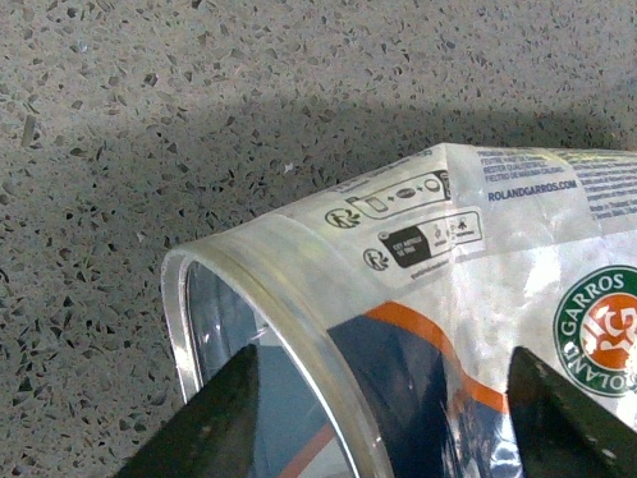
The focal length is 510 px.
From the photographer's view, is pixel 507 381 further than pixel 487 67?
No

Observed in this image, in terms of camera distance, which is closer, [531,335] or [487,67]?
[531,335]

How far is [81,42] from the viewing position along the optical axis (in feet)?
0.397

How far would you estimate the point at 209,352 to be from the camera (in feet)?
0.393

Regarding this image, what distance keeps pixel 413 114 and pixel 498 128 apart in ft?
0.119

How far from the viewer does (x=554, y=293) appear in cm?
11.7

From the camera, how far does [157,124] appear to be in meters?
0.126

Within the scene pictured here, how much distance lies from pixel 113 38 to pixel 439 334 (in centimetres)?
10.2

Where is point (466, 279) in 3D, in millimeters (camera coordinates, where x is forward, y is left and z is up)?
(106, -31, -8)

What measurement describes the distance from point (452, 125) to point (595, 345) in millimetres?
83

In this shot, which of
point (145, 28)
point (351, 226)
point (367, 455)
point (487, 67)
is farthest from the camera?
point (487, 67)

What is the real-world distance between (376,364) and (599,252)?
0.075m

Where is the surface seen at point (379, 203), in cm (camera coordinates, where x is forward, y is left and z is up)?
(10.4, -1.2, 0.7)

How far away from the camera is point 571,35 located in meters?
0.202

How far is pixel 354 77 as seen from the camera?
0.154 meters

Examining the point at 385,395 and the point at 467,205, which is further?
the point at 467,205

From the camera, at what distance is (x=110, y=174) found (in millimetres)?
120

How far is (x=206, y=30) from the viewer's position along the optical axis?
135 mm

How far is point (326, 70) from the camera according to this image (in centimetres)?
15.0

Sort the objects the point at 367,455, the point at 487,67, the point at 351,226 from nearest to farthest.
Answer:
the point at 367,455 → the point at 351,226 → the point at 487,67

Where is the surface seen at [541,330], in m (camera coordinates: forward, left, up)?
(0.114, -0.051, -0.021)

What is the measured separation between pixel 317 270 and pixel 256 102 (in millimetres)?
68
